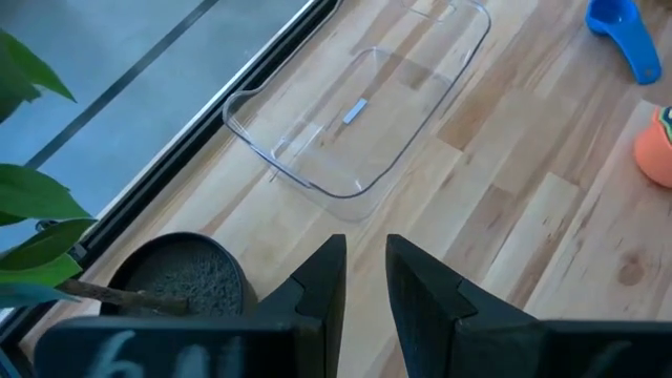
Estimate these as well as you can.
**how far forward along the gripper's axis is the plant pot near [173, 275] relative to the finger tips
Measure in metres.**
Roughly 0.154 m

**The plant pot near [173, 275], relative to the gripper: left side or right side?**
Left

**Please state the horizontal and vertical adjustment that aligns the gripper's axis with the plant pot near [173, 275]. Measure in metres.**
0.154 m left; 0.113 m down

